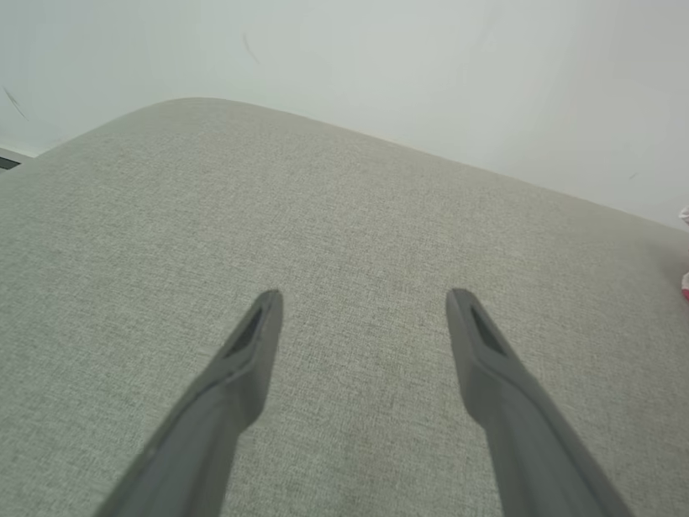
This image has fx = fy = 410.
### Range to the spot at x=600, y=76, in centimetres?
Looks like 52.3 cm.

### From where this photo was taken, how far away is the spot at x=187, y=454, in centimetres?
Estimated at 6.4 cm.

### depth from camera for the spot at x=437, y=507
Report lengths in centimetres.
16.2 cm.

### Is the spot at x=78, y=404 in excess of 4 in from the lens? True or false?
True.

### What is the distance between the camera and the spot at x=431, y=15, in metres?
About 0.541 m.

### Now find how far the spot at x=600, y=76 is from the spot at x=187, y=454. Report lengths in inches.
Roughly 25.2 in in a straight line.

